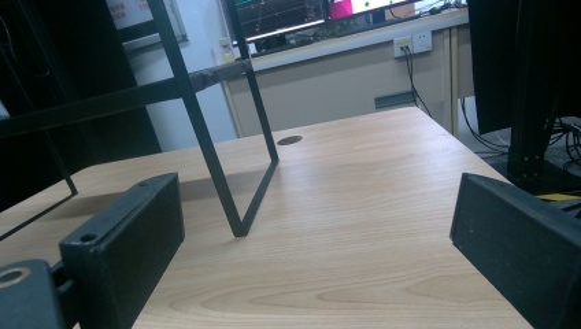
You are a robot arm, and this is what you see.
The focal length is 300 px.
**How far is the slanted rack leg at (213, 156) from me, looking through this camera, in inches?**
Approx. 8.6 inches.

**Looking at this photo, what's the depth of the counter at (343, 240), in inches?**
Approx. 8.3 inches.

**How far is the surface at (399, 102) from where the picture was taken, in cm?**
Approx. 155.7 centimetres.

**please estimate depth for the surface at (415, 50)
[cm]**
Approx. 142.8 centimetres.

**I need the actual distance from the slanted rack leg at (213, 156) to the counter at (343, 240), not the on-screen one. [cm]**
Approx. 11.2 centimetres.

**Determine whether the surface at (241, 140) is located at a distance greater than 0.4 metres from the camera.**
Yes.

